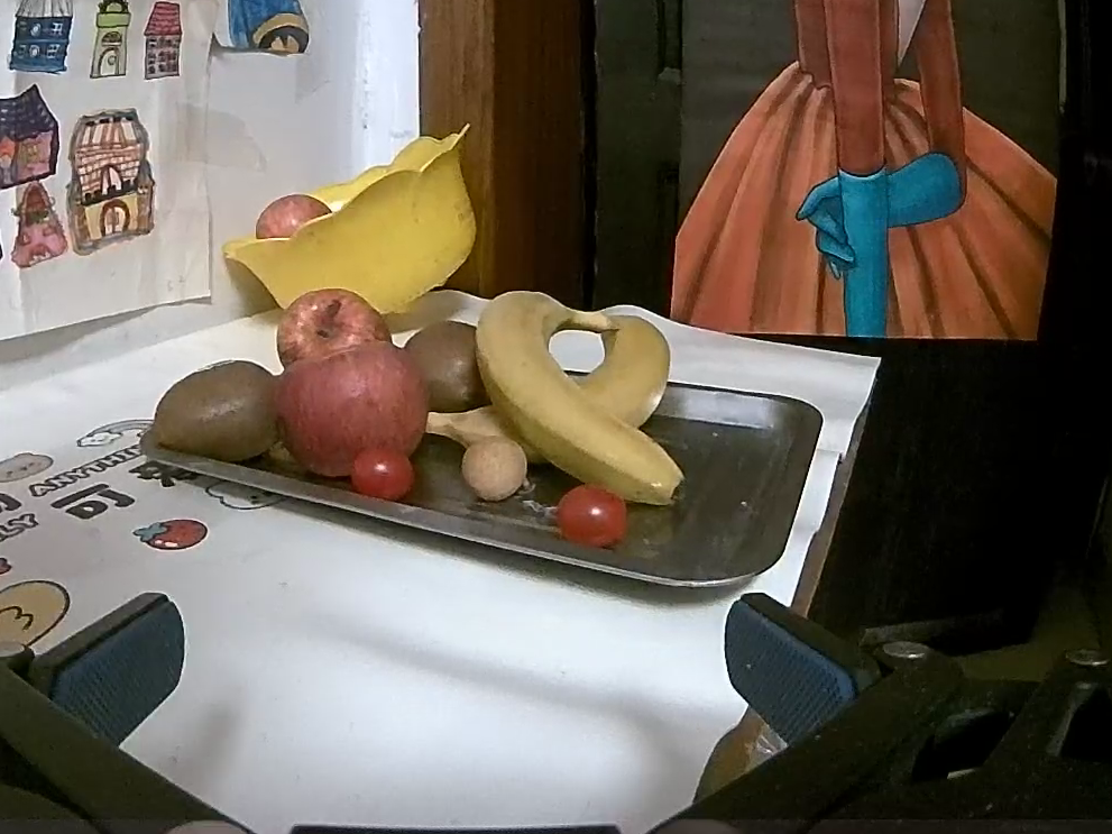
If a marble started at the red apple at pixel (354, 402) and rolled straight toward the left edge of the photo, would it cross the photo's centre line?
No
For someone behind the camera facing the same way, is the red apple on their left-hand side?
Yes
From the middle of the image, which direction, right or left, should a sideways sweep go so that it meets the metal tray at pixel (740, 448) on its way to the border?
Right
